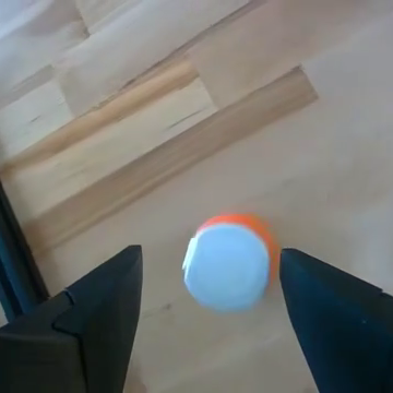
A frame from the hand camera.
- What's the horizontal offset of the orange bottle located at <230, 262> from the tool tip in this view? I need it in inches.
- right: 0.2 inches
